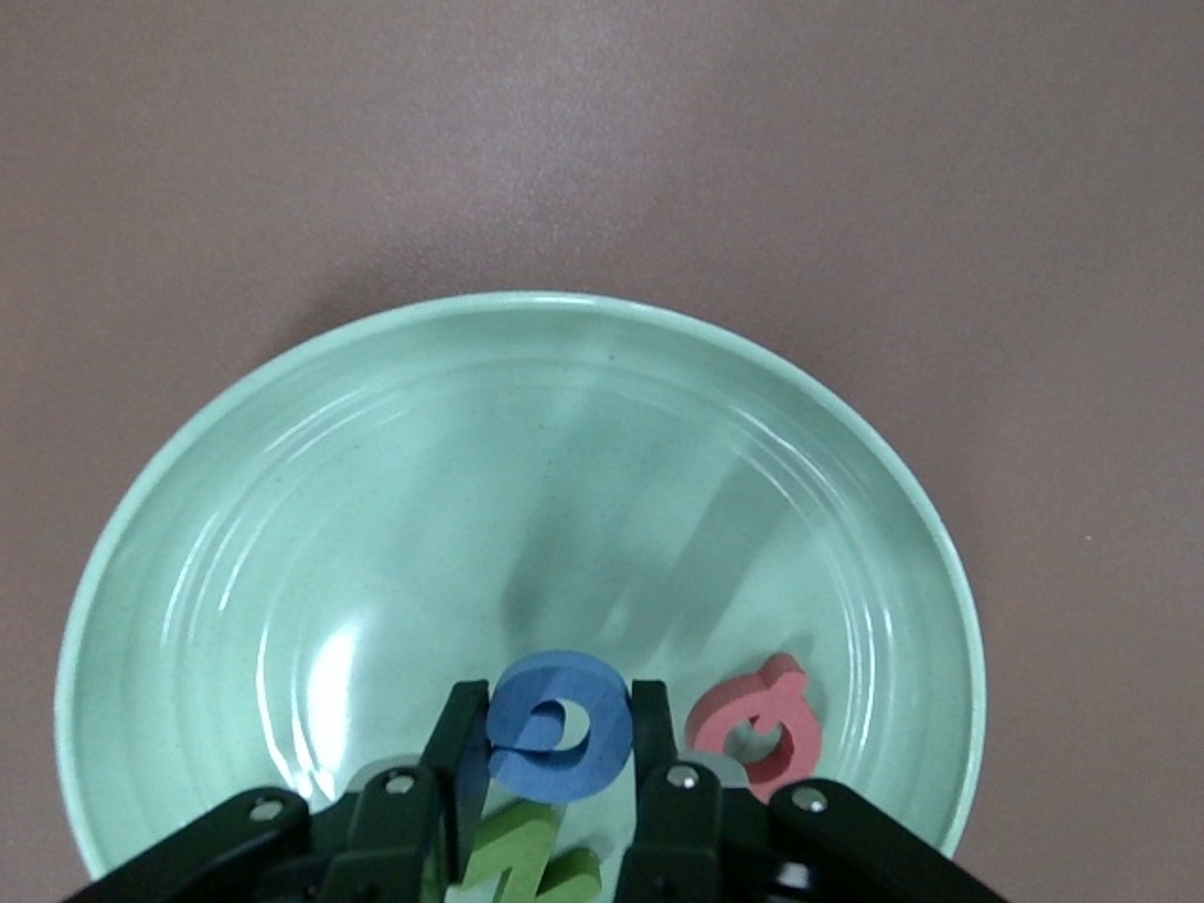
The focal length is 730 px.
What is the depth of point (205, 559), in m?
0.158
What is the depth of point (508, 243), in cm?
15.8
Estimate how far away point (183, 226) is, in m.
0.153
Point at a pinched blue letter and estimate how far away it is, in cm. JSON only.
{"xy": [559, 723], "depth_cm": 14.7}
